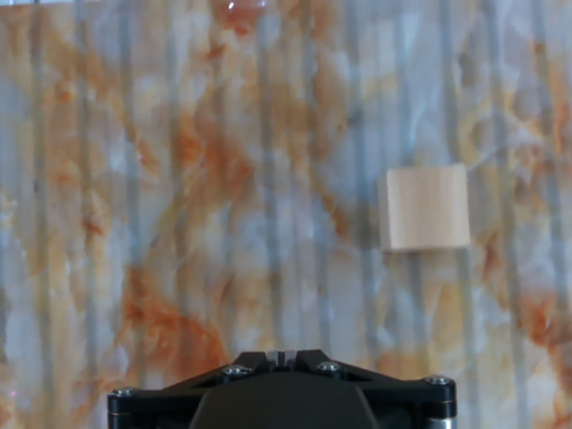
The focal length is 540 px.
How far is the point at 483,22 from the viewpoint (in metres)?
0.473

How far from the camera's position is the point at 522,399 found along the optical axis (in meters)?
0.453

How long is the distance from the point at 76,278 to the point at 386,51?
33.8 cm

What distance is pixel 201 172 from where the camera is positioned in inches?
18.74

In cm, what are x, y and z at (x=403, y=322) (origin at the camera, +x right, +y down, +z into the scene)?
(10.1, 9.3, 46.1)

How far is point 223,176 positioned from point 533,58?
28.8cm

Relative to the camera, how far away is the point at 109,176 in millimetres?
479

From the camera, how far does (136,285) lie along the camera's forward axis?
0.473 m

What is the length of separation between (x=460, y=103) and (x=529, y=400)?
0.853 feet

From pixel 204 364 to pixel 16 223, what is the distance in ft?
0.685

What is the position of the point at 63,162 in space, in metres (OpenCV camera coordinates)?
(-0.198, -0.046, 0.482)

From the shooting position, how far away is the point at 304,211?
471 millimetres

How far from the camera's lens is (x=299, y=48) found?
1.570 feet

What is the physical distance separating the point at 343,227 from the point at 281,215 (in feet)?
0.181

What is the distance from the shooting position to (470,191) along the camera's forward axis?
466 millimetres

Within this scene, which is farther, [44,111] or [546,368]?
[44,111]

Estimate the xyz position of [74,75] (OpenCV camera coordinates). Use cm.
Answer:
(-18.9, -12.4, 48.5)

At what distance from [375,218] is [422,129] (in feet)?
0.289

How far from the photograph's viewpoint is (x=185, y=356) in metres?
0.467
